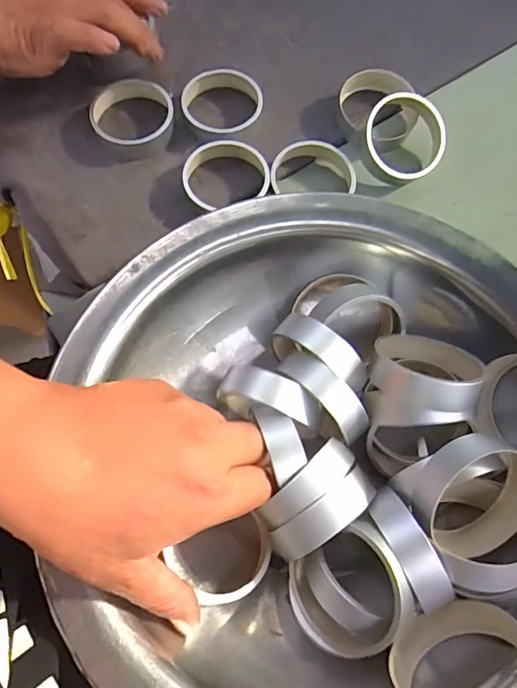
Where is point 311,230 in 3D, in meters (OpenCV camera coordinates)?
(0.034, -0.074, 0.305)

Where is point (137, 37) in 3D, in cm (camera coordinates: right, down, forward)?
(-9.2, -23.4, 35.8)

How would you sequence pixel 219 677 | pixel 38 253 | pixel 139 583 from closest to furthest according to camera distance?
1. pixel 139 583
2. pixel 219 677
3. pixel 38 253

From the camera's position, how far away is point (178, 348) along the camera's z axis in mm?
309

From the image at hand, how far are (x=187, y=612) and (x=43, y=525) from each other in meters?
0.095

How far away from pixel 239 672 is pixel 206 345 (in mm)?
187

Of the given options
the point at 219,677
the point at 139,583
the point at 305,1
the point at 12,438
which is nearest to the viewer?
the point at 12,438

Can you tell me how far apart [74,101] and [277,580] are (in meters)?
0.404

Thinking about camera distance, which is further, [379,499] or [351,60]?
[351,60]

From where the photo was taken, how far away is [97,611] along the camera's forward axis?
224 mm

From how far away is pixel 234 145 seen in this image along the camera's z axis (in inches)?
14.30

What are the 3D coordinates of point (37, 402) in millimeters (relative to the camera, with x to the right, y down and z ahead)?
(-97, 26, 205)

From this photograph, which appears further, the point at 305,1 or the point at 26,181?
the point at 305,1

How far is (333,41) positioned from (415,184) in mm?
152

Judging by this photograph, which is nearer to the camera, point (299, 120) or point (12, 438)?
point (12, 438)

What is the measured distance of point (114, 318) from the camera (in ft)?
0.908

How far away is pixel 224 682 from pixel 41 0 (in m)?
0.446

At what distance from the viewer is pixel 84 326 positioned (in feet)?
0.889

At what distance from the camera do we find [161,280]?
28.8cm

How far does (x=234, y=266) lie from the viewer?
0.306 meters

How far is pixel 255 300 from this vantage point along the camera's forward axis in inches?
12.53

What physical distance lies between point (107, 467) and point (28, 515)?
0.113 feet

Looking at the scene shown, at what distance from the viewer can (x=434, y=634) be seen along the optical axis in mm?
255
